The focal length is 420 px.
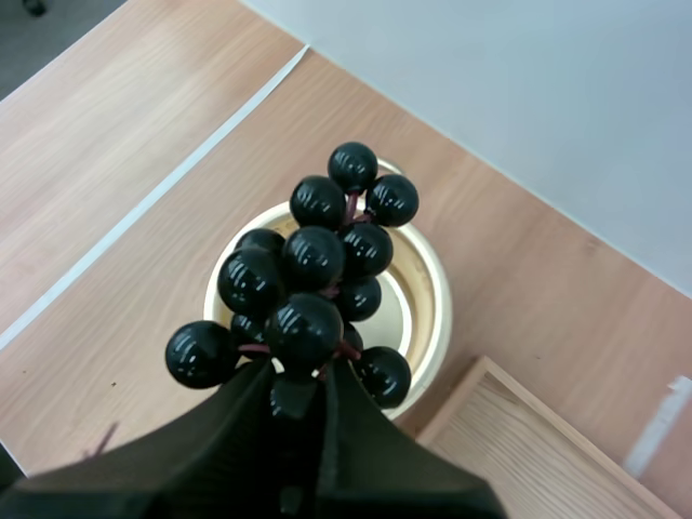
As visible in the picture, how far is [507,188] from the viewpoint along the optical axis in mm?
381

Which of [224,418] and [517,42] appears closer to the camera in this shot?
[224,418]

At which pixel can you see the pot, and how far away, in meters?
[427, 314], 0.277 meters

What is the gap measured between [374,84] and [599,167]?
0.222 meters

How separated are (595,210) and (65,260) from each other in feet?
1.536

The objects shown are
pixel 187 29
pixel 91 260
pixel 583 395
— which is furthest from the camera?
pixel 187 29

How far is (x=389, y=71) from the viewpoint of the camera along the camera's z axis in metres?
0.383

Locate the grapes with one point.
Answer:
[308,279]

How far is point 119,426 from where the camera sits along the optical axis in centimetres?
33.6

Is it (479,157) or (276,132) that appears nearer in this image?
(479,157)

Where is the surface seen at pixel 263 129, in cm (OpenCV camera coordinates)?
(-8.6, -13.3, 42.0)

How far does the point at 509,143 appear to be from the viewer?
347mm

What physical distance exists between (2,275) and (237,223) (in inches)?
8.80

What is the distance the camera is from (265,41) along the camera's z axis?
456 mm

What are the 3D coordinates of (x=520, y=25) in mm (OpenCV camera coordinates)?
(106, -146, 257)

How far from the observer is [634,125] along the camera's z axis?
0.258 metres

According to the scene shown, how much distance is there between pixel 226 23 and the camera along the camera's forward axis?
46.9cm

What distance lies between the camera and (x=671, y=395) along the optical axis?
31.7cm

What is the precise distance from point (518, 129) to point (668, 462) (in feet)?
0.885
